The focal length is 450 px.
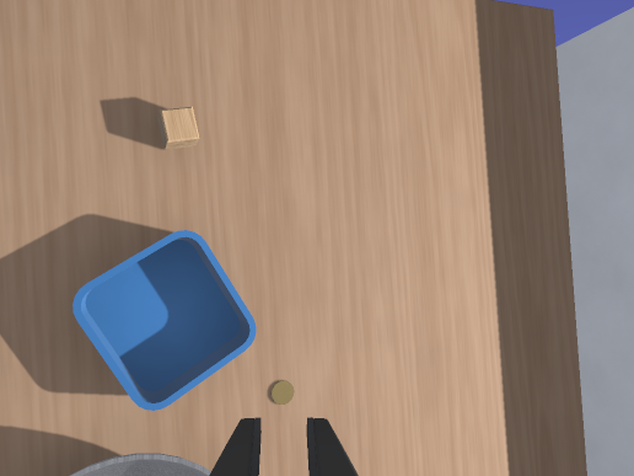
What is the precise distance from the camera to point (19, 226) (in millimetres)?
283

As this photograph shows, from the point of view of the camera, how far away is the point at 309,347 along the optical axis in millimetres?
357

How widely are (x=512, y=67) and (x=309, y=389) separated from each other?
36.4cm

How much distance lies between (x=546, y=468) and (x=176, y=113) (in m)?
0.467

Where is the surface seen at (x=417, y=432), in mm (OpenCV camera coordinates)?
(87, 169, 392)

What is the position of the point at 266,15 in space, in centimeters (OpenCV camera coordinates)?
(-4.1, -17.6, 36.0)

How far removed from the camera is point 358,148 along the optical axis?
386mm

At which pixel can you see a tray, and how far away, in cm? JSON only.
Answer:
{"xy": [165, 319], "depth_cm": 31.2}

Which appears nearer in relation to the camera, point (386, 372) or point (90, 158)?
point (90, 158)

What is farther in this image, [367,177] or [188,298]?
[367,177]

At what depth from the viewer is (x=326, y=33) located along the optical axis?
1.248 ft

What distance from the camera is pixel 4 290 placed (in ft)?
0.909

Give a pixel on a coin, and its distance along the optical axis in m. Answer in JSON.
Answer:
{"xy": [283, 392], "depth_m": 0.344}

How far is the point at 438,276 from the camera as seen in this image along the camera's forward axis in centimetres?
41.0

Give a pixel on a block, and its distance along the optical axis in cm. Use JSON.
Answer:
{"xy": [178, 128], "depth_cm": 30.5}

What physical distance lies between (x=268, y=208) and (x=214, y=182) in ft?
0.151

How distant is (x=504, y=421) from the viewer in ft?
1.411

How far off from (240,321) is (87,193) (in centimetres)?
14.0

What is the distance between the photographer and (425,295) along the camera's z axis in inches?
15.89
